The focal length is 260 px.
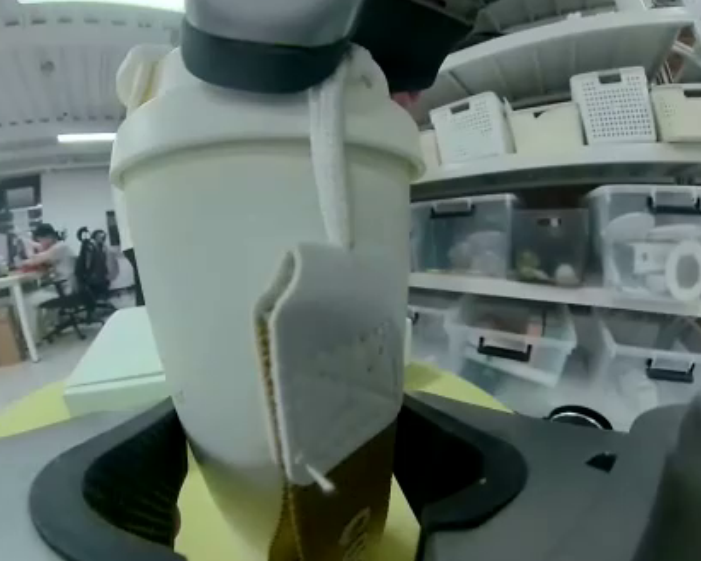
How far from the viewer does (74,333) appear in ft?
5.706

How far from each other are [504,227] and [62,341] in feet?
11.507

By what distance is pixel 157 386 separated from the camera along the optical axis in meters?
0.136

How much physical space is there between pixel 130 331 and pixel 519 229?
3.564ft

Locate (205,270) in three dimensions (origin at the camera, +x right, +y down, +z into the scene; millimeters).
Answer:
(-28, -2, 45)

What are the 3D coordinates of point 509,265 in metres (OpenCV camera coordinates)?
(0.585, -0.051, 0.924)

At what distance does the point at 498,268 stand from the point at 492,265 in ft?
0.092

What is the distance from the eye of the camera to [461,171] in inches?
36.34

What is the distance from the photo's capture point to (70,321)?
1725mm

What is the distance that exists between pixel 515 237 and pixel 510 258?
7.6 centimetres

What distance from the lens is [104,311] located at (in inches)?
100.24

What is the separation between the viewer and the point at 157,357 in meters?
0.164

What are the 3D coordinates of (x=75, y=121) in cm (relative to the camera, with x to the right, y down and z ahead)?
(-376.3, -234.0, 194.5)

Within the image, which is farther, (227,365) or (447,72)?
(447,72)

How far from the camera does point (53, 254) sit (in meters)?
1.452

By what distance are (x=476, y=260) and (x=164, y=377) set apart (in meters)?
1.063

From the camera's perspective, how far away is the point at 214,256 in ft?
0.145

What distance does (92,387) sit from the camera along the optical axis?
11.0cm

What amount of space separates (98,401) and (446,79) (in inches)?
53.77
